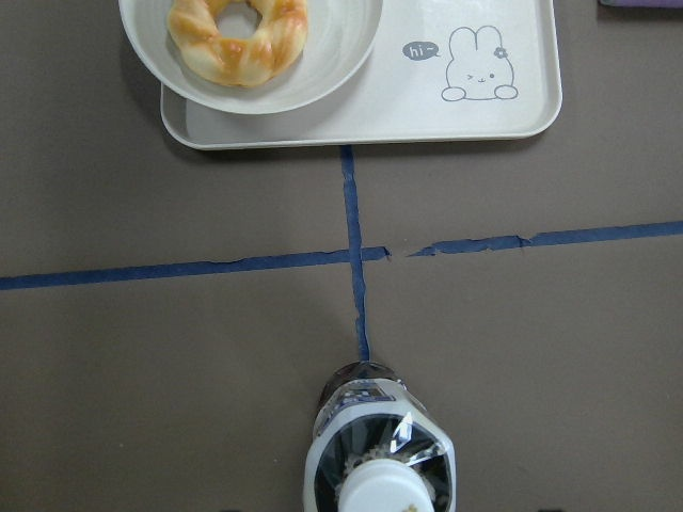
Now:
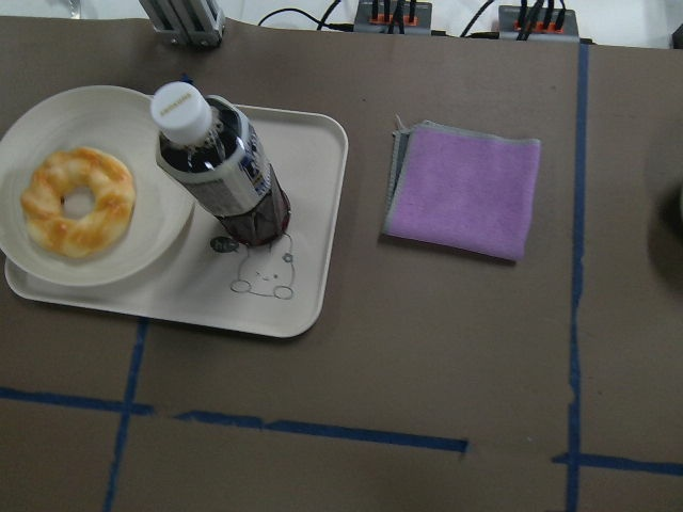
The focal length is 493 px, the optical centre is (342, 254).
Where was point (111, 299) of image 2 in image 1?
[304, 133]
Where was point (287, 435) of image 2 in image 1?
[552, 247]
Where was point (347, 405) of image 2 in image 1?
[611, 202]
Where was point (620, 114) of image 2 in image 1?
out of view
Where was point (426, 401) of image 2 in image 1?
out of view
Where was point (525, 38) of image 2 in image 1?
out of view
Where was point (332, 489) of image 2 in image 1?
[618, 294]
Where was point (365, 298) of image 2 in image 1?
[601, 82]
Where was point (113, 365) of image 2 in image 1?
[325, 210]
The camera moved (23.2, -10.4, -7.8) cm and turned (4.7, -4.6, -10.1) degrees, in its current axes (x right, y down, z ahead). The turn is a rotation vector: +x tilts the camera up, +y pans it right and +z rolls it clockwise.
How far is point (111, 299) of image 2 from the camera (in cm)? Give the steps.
Match in image 1: (304, 133)
Lens distortion: small
Without the rotation = (304, 133) rotated by (-4.7, 4.6, 10.1) degrees = (362, 174)
Parallax in x = 362 - 111 = 251 px
Pixels from centre = 362 - 342 = 20 px
Depth = (focal length × move right - pixels from centre × move ahead) / parallax = (493 × 23.2 - 20 × (-7.8)) / 251 = (11437.6 - (-156)) / 251 = 11593.6 / 251 = 46.2 cm
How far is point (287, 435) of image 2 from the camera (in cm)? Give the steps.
Match in image 1: (552, 247)
Lens distortion: small
Without the rotation = (552, 247) rotated by (-4.7, 4.6, 10.1) degrees = (596, 330)
Parallax in x = 596 - 287 = 309 px
Pixels from centre = 596 - 342 = 254 px
Depth = (focal length × move right - pixels from centre × move ahead) / parallax = (493 × 23.2 - 254 × (-7.8)) / 309 = (11437.6 - (-1981.2)) / 309 = 13418.8 / 309 = 43.4 cm
